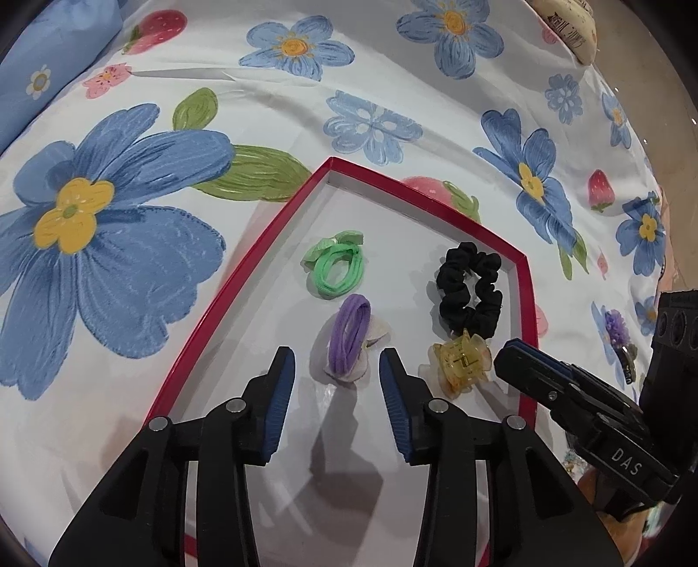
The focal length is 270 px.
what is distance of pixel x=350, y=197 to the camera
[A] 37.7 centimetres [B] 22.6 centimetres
[B]
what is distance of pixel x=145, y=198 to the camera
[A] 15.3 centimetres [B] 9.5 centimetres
[A]
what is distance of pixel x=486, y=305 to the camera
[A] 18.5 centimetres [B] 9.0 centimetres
[A]
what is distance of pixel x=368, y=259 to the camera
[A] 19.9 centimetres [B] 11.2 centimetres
[A]
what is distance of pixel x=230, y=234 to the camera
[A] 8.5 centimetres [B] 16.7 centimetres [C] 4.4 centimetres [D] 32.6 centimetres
[B]
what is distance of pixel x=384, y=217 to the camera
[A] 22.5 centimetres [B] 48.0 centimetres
[A]
